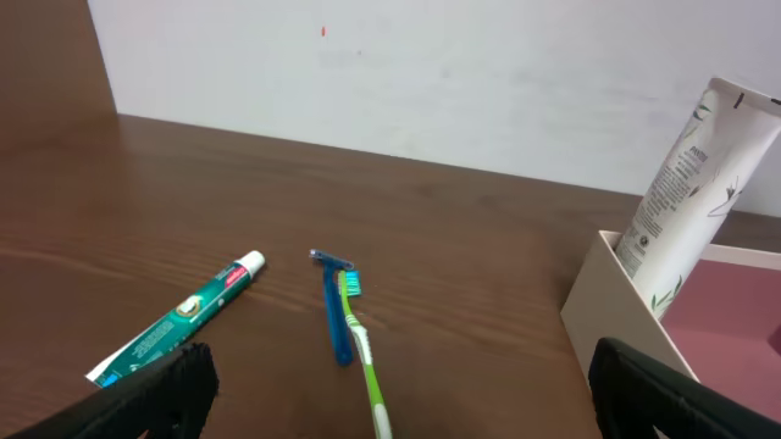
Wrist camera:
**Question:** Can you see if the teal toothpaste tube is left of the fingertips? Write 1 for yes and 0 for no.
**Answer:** 1

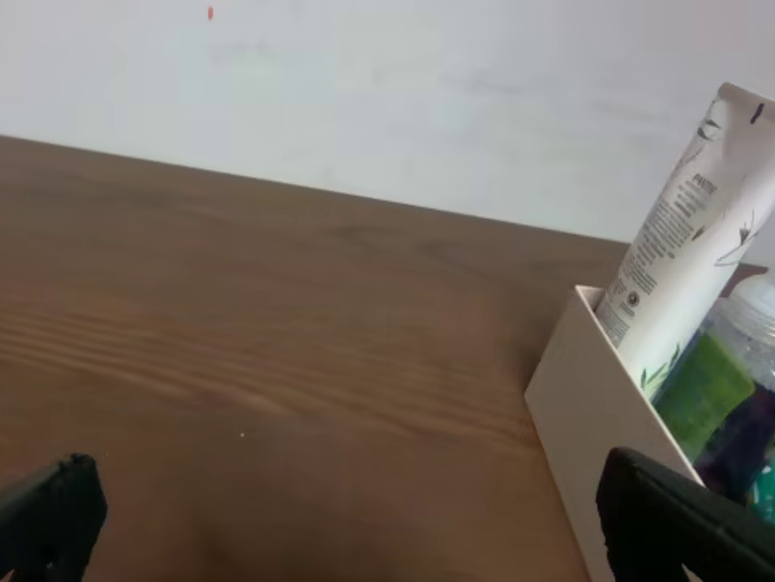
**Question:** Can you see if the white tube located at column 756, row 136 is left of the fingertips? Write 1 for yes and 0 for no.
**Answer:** 0

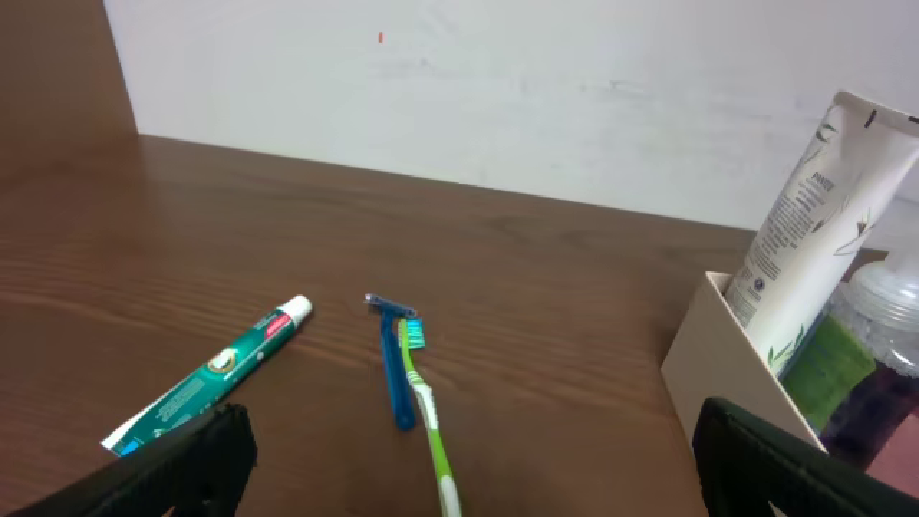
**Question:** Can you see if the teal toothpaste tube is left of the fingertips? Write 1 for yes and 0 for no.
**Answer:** 1

